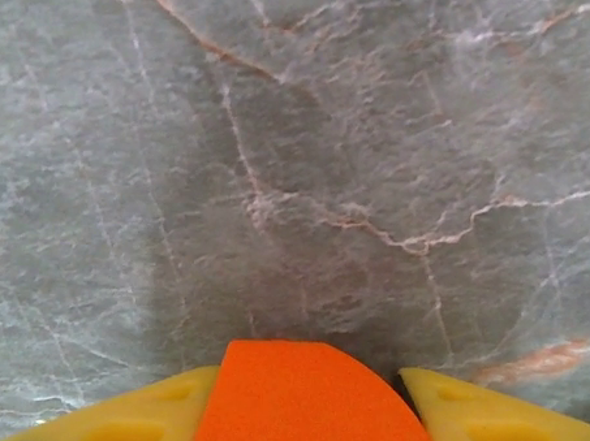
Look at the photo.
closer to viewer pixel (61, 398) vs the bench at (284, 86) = the bench at (284, 86)
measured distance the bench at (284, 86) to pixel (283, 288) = 3.4 centimeters
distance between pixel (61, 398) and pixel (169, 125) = 6.0 centimeters
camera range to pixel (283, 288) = 8.7 centimeters
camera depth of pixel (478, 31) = 6.8 centimeters
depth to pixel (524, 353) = 8.7 centimeters
